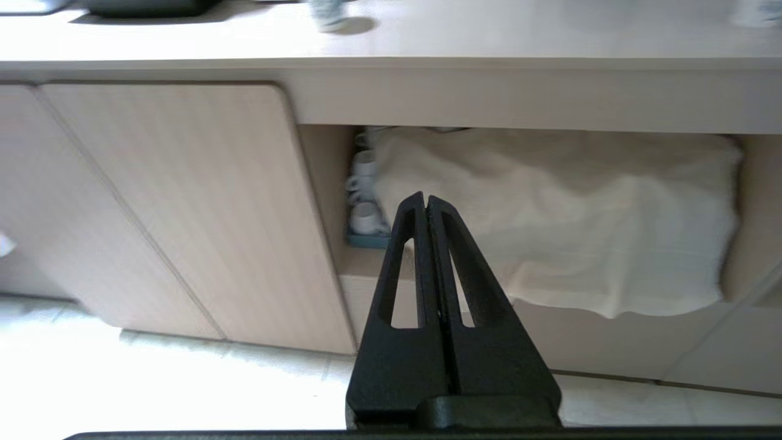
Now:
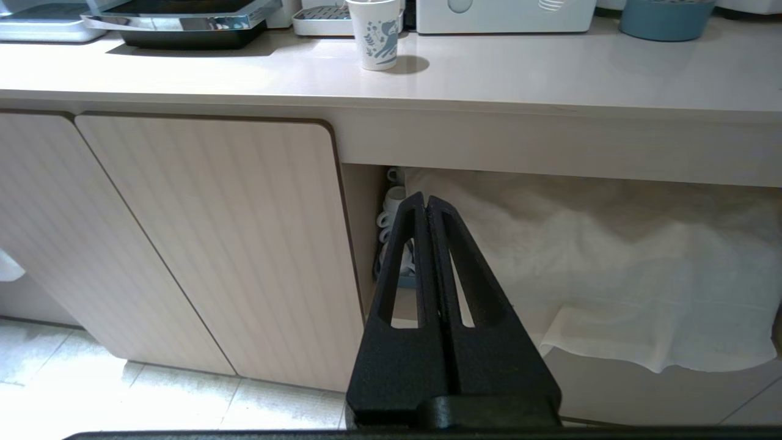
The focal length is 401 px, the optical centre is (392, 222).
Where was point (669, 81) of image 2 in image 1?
[601, 33]
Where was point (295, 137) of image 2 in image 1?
[250, 99]
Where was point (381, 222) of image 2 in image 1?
[350, 186]
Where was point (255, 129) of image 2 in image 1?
[211, 93]
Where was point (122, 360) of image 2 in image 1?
[117, 329]
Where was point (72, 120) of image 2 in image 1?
[36, 89]
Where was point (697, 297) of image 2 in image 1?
[648, 246]
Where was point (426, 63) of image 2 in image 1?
[377, 23]
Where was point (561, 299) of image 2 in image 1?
[522, 253]
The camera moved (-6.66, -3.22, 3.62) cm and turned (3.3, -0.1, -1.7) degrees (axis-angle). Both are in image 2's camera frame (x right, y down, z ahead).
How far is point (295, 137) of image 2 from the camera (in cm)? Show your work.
Match in image 1: (250, 99)
Lens distortion: small
With the camera's turn undone = (250, 99) rotated by (-3.3, 0.1, 1.7) degrees = (256, 120)
Disparity in x = 256 - 295 = -39 px
Pixels from centre = 256 - 392 = -136 px
Depth = (focal length * move right - pixels from centre * move ahead) / disparity = (401 * (-6.66) - (-136) * 3.62) / (-39) = (-2670.66 - (-492.32)) / (-39) = -2178.34 / (-39) = 55.9 cm
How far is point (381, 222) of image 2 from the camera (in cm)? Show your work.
Match in image 1: (350, 186)
Lens distortion: small
With the camera's turn undone = (350, 186) rotated by (-3.3, 0.1, 1.7) degrees = (352, 208)
Disparity in x = 352 - 381 = -29 px
Pixels from centre = 352 - 392 = -40 px
Depth = (focal length * move right - pixels from centre * move ahead) / disparity = (401 * (-6.66) - (-40) * 3.62) / (-29) = (-2670.66 - (-144.8)) / (-29) = -2525.86 / (-29) = 87.1 cm
